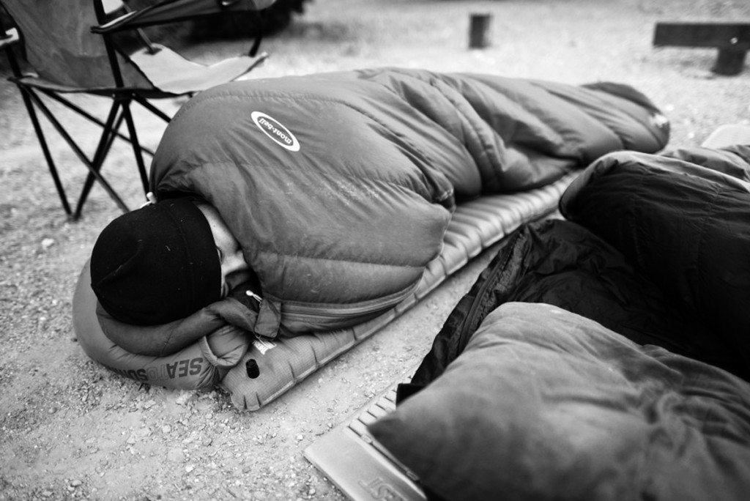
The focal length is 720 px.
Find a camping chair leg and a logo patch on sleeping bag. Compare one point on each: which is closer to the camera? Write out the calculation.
Camping chair leg: at (45, 149), depth ~ 191.5 cm
Logo patch on sleeping bag: at (275, 130), depth ~ 145.0 cm
Compare the depths: 145.0 < 191.5
Answer: logo patch on sleeping bag
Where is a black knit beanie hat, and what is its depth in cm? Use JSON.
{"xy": [157, 264], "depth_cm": 127.6}
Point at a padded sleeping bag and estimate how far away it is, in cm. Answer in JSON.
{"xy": [376, 173], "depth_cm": 147.4}
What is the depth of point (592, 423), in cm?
99.1
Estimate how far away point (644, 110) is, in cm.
207.1
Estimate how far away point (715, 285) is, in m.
1.25
